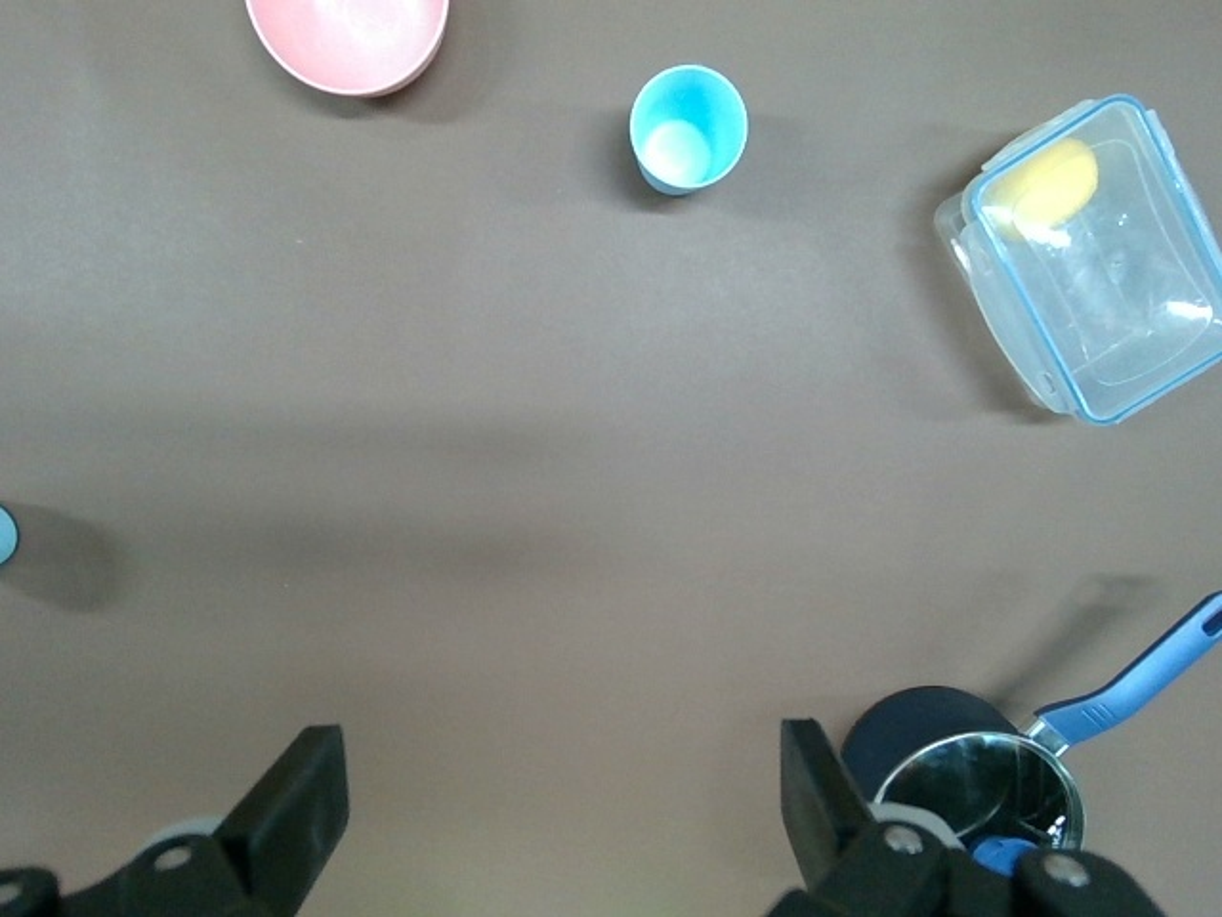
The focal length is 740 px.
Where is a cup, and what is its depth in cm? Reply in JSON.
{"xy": [690, 113], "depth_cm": 53.7}
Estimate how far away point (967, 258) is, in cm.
53.8
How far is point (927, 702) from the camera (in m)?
0.616
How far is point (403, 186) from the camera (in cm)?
56.2
